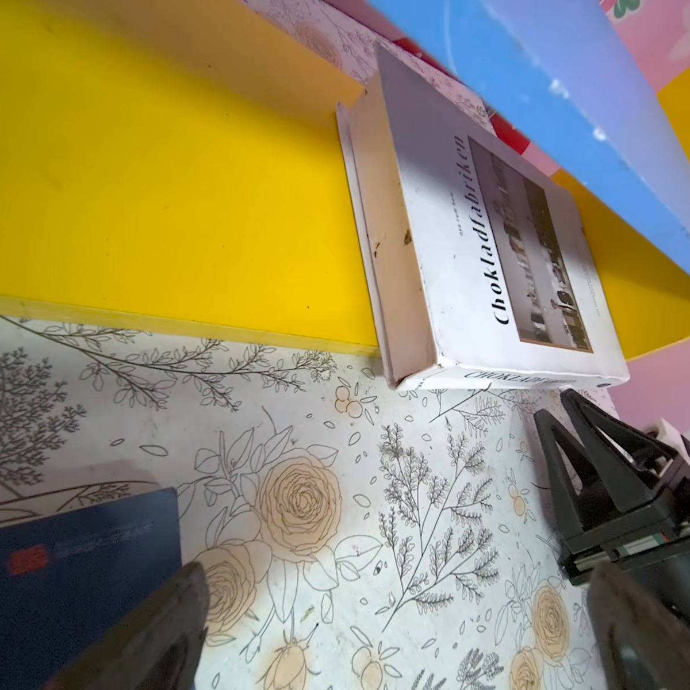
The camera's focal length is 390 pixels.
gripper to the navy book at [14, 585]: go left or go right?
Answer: left
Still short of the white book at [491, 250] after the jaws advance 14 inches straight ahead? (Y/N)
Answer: N
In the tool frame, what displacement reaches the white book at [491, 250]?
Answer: right 60 millimeters, up 38 millimeters and forward 183 millimeters
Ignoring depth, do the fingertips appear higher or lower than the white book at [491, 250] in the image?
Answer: lower
